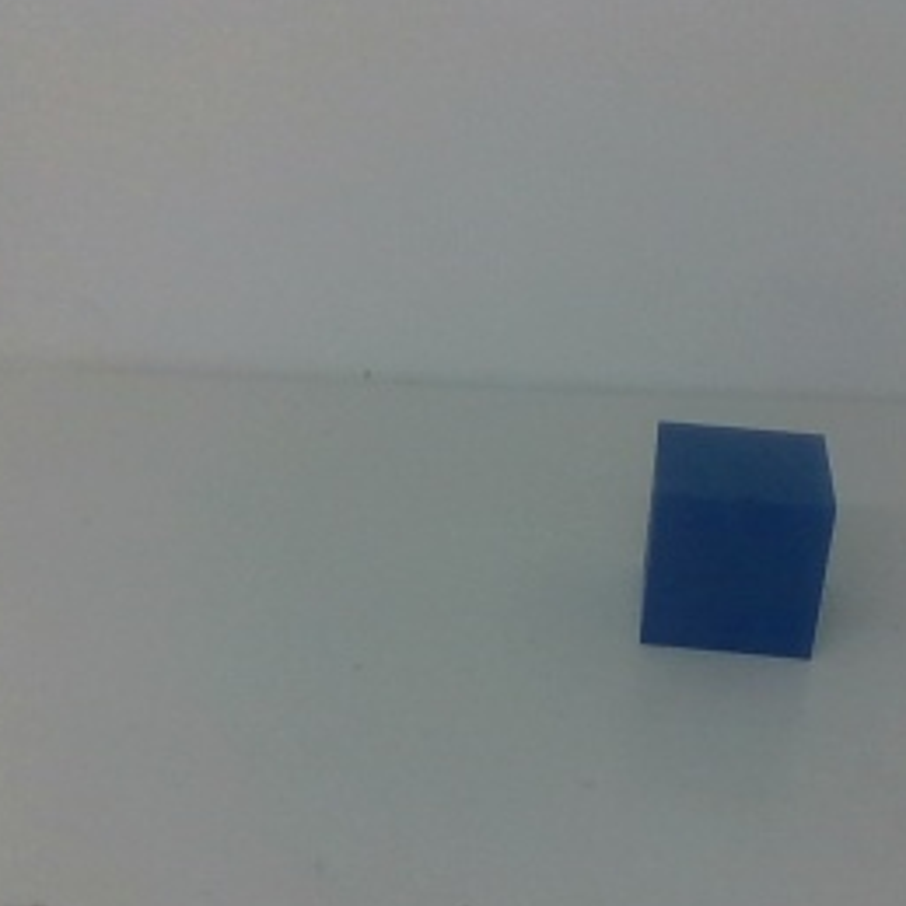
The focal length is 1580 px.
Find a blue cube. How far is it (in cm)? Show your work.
Pixel: (743, 480)
Edges: (730, 648), (750, 432)
Span in pixels = √((750 - 730)² + (648 - 432)²) = 217 px
Actual span ≈ 6.5 cm
Depth = focal length × actual span / span in pixels = 1580 × 6.5 / 217 = 47.3 cm
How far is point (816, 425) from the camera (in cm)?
61.9
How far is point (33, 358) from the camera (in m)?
0.64
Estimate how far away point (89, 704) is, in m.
0.44
